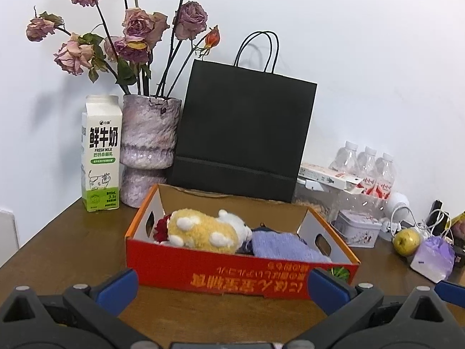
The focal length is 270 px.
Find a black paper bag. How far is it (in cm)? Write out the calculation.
Location: (242, 130)
Endpoints: (180, 120), (304, 147)
Apparent size = √((304 − 180)² + (147 − 120)²) = 127 px
Physical size ≈ 25.0 cm
Distance = focal length × physical size ÷ apparent size = 270 × 25.0 ÷ 127 = 53.1 cm
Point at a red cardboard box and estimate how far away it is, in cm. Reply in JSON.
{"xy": [224, 274], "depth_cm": 33.0}
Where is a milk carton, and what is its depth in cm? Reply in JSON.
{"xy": [101, 154], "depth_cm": 47.4}
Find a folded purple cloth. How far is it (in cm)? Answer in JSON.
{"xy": [285, 247], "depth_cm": 41.9}
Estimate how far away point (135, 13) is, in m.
0.333
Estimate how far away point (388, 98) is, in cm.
57.3
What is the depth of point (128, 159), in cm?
50.5
